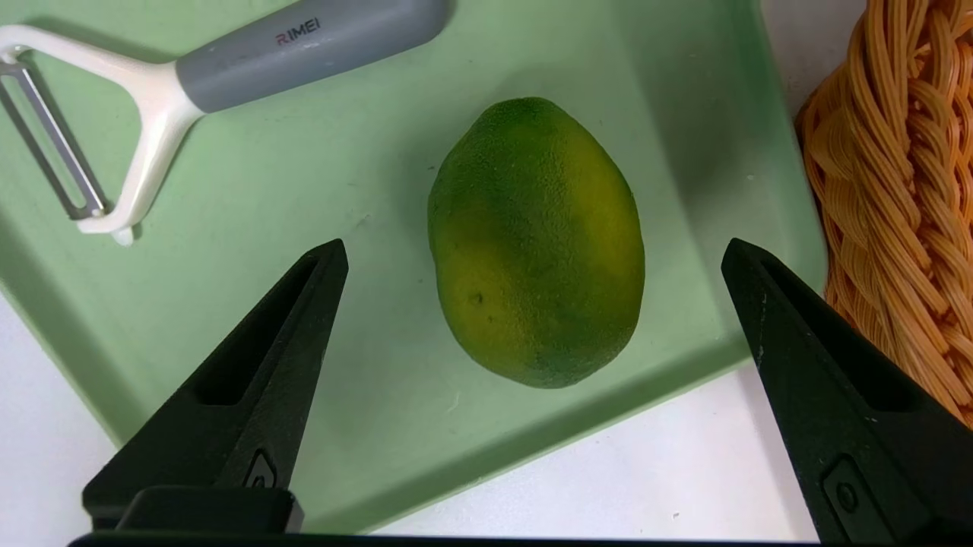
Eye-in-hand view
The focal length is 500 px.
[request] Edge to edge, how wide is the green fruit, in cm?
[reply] I'd put it at 5.7 centimeters.
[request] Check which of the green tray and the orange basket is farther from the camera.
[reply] The green tray sits farther back.
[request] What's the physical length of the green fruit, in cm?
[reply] around 8.2 centimeters
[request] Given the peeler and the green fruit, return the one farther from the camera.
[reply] The peeler is the farther one.
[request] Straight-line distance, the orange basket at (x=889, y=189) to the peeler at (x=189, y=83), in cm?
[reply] Just about 19.1 centimeters.
